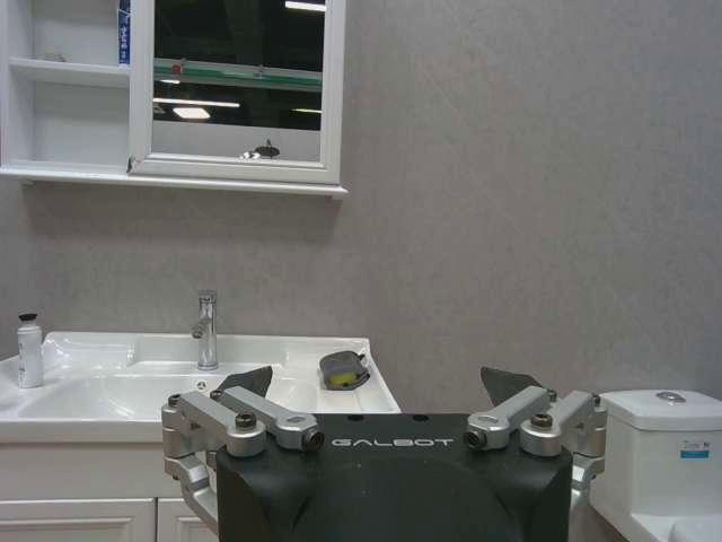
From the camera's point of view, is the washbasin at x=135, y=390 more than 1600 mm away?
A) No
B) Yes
A
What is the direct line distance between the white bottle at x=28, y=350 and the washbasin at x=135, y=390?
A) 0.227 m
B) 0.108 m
A
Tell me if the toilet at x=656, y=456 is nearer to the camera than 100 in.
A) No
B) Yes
B
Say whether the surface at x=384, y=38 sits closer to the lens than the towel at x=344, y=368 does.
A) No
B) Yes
A
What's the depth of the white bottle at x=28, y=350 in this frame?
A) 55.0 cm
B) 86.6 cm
B
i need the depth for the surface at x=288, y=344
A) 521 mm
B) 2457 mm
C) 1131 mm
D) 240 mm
C
